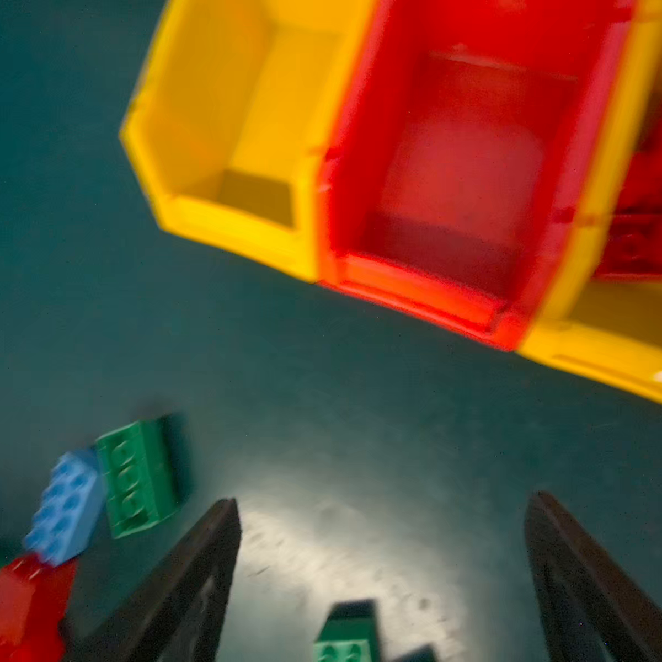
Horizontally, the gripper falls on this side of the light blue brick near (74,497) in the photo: right
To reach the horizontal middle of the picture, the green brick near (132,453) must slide right.
